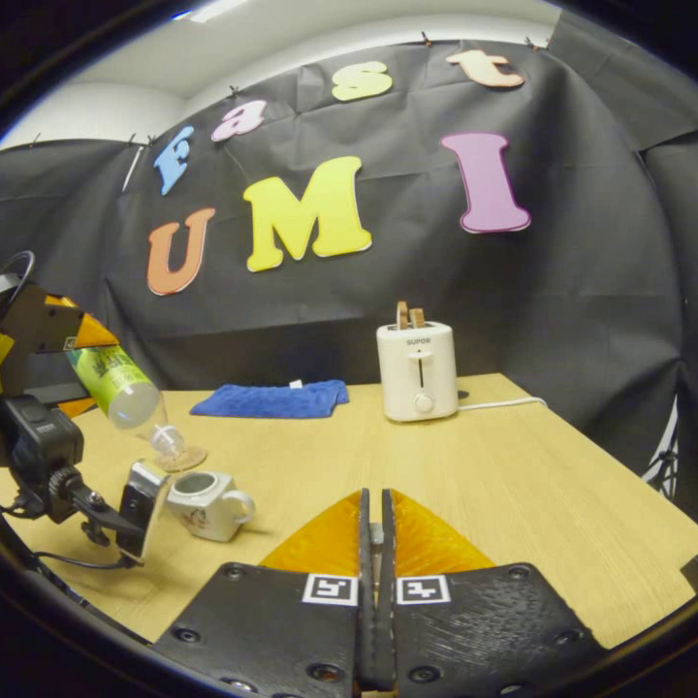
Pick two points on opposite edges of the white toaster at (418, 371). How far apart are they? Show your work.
Actual size ≈ 12.1 cm
Edges: (380, 375), (455, 368)
Apparent size = sqrt((455 - 380)^2 + (375 - 368)^2) = 75 px
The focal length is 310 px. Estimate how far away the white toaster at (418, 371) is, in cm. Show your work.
Distance from the camera = focal length * actual size / apparent size = 310 * 12.1 / 75 = 50.0 cm
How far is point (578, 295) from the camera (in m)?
0.569
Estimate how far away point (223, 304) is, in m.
0.788
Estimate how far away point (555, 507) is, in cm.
21.3
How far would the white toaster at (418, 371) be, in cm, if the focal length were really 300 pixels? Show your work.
Distance from the camera = focal length * actual size / apparent size = 300 * 12.1 / 75 = 48.4 cm
